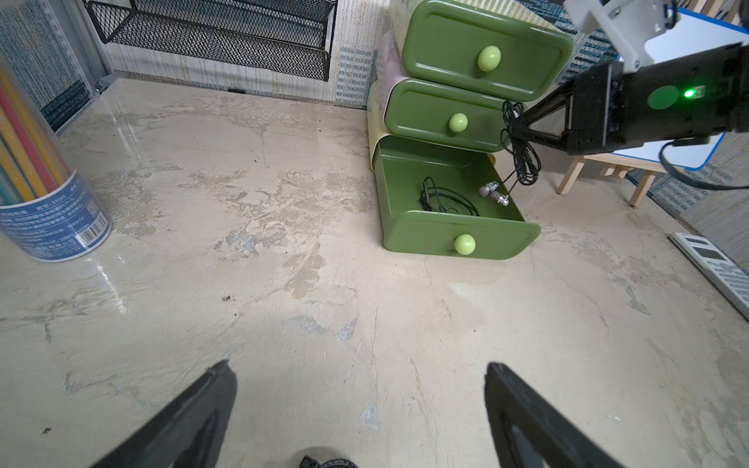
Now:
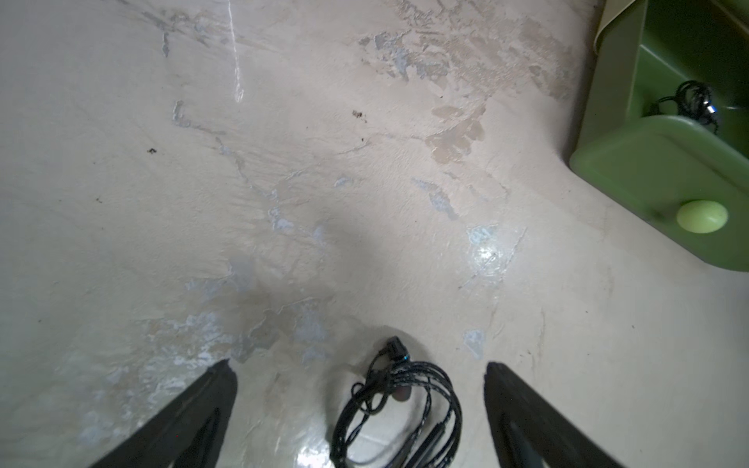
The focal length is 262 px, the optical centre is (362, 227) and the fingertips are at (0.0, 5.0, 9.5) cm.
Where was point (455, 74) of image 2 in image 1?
[291, 232]
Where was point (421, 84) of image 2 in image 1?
[269, 251]
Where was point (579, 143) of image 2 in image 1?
[384, 234]
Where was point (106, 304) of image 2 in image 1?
out of view
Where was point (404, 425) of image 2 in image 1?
out of view
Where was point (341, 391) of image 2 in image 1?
out of view
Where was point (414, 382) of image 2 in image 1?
out of view
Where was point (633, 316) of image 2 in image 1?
[472, 323]
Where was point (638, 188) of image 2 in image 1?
[430, 243]
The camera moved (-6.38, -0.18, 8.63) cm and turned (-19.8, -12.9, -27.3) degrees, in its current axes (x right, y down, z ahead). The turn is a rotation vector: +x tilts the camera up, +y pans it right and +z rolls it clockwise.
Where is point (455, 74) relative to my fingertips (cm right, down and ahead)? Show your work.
In image 1: (291, 232)
Lens distortion: small
Without the rotation = (291, 232) rotated by (19.8, 12.9, 27.3) degrees = (375, 122)
Disparity in x = 375 - 455 = -80 px
Pixels from centre = 375 - 362 = 13 px
Depth = (focal length × move right - pixels from centre × move ahead) / disparity = (262 × (-6.38) - 13 × 8.63) / (-80) = (-1671.56 - 112.19) / (-80) = -1783.75 / (-80) = 22.3 cm
Right of the camera ≈ 7.9 cm
Down from the camera ≈ -12.3 cm
From the fingertips = (right, down, depth) - fingertips = (7.9, -12.3, 22.3) - (0.0, 5.0, 9.5) = (7.9, -17.3, 12.8) cm
Would the fingertips close on that exact spot? no
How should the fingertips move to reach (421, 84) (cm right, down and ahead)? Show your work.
In image 1: (269, 251)
Lens distortion: small
Without the rotation = (269, 251) rotated by (19.8, 12.9, 27.3) degrees = (348, 131)
Disparity in x = 348 - 421 = -73 px
Pixels from centre = 348 - 362 = -14 px
Depth = (focal length × move right - pixels from centre × move ahead) / disparity = (262 × (-6.38) - (-14) × 8.63) / (-73) = (-1671.56 - (-120.82)) / (-73) = -1550.74 / (-73) = 21.2 cm
Right of the camera ≈ 4.8 cm
Down from the camera ≈ -10.9 cm
From the fingertips = (right, down, depth) - fingertips = (4.8, -10.9, 21.2) - (0.0, 5.0, 9.5) = (4.8, -15.9, 11.7) cm
Would the fingertips close on that exact spot? no
